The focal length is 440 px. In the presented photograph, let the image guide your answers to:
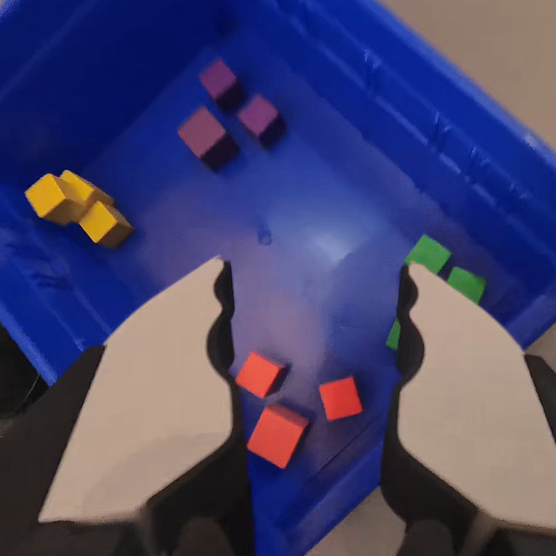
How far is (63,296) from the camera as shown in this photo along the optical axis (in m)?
0.25

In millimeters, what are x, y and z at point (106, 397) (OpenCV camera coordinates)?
(-30, 22, 81)

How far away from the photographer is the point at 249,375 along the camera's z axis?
0.845 feet

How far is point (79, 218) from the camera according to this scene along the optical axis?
11.78 inches

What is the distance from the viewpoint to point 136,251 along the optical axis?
0.31m

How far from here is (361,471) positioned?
0.21 meters

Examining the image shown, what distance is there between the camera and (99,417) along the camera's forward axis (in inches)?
3.05

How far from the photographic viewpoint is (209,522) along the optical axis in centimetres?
5.9

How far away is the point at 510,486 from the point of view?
6.1 cm

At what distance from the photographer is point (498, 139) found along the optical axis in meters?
0.18

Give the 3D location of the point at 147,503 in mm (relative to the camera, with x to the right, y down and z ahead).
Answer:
(-18, 32, 63)

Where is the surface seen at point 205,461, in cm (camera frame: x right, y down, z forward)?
(-1.1, 2.9, 6.8)
